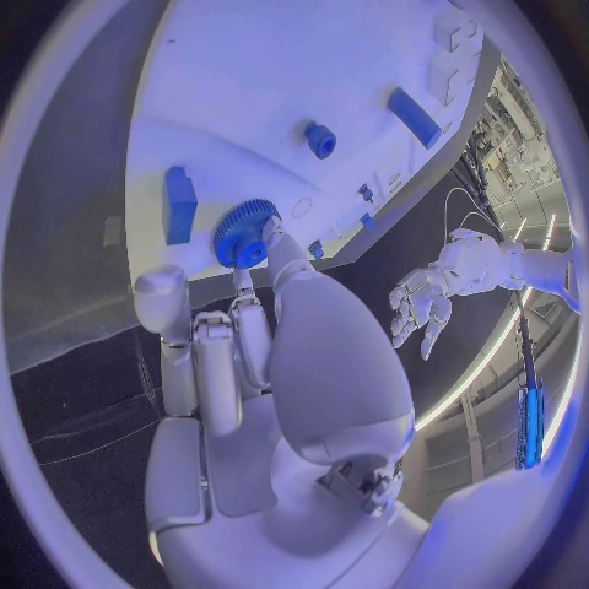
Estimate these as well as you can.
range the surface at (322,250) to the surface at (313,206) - 9.1 cm
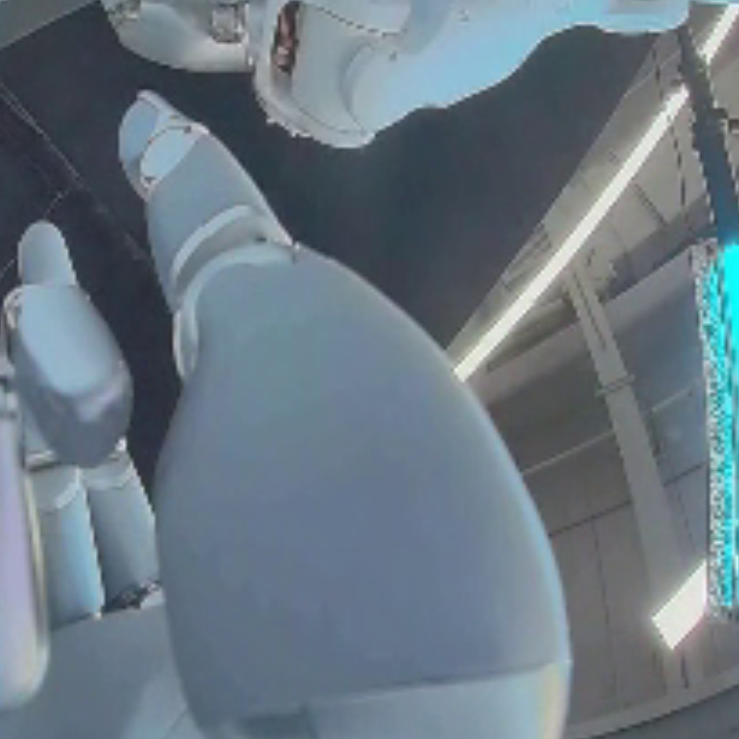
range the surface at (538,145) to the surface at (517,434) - 210.2 cm
